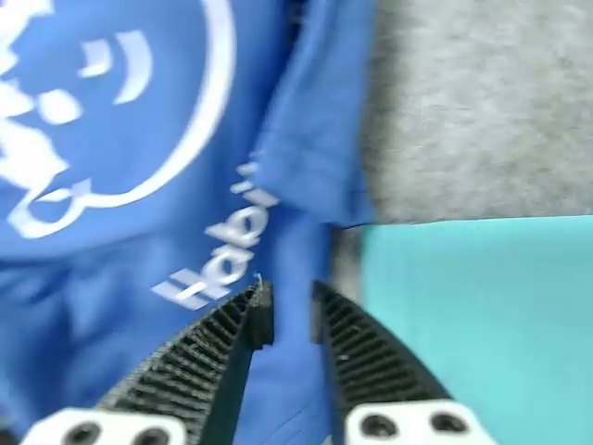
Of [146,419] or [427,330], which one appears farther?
[427,330]

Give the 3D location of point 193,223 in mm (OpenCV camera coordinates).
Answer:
(-29, 2, 132)

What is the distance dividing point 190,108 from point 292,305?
8.2 centimetres

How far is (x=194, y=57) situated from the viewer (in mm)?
123

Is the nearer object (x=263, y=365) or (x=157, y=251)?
(x=157, y=251)

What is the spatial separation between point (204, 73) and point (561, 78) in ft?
0.450

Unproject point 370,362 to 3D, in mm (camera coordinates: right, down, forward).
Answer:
(18, 31, 90)

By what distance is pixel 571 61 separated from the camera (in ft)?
0.536

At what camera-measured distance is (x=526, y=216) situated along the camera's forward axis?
164 millimetres

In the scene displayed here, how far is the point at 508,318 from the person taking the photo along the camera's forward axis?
0.164 m

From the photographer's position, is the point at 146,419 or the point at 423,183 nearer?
the point at 146,419

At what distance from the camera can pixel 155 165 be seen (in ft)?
0.415

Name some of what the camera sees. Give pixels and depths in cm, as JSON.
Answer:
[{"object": "blue shirt", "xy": [140, 185], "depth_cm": 12.8}]

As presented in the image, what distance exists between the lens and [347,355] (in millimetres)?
92

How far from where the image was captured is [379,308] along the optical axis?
0.557 ft

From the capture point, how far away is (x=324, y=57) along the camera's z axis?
5.14 inches

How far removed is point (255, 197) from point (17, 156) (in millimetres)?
77
